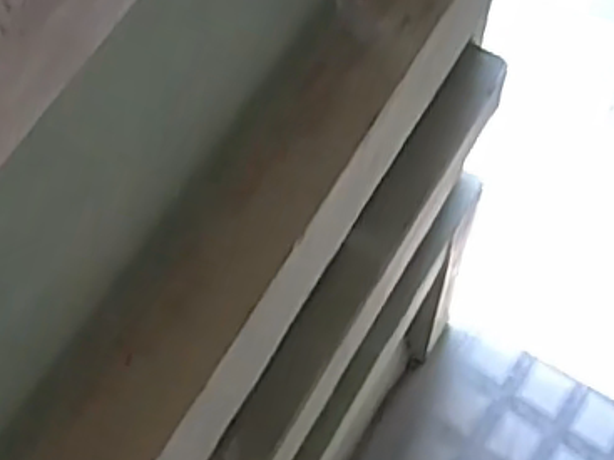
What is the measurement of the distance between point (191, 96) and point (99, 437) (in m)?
0.14

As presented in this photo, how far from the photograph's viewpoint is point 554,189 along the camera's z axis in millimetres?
1645

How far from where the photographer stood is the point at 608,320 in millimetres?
1614

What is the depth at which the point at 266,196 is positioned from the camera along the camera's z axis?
15.91 inches

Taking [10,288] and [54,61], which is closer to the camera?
[54,61]

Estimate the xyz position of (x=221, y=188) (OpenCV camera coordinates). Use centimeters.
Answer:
(-3.4, -1.7, 40.0)

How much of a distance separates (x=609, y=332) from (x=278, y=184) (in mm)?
1338

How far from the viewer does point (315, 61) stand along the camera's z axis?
42.8 centimetres

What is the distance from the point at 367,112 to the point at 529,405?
114.0 cm

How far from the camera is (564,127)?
65.06 inches

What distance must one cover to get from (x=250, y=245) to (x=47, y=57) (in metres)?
0.22

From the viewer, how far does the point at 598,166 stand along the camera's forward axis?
162.9 centimetres

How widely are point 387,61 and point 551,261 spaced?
128.2cm

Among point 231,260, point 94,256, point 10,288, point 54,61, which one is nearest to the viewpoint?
point 54,61

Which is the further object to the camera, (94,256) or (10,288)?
(94,256)

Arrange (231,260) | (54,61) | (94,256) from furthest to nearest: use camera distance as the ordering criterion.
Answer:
(231,260)
(94,256)
(54,61)

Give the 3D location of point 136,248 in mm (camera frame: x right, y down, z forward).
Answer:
(-61, 7, 357)

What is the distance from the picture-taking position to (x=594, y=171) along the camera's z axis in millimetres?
1627

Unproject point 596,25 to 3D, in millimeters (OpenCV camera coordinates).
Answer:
(542, -383, 1712)

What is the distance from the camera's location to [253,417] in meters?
0.64

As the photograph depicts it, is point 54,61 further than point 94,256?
No

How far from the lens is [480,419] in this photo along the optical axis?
1.46 metres

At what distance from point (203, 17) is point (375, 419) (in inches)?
47.48
